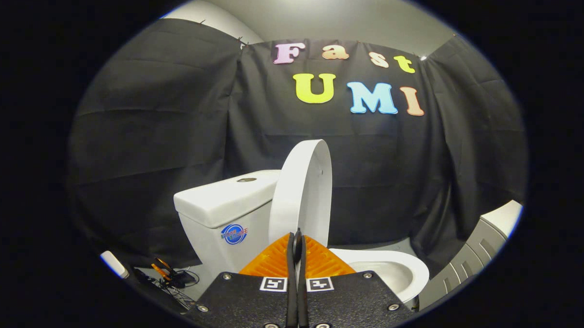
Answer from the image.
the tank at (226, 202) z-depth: 220 millimeters
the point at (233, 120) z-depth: 1073 millimeters
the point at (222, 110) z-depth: 1028 millimeters
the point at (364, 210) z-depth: 984 millimeters
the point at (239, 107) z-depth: 1087 millimeters
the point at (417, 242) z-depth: 797 millimeters
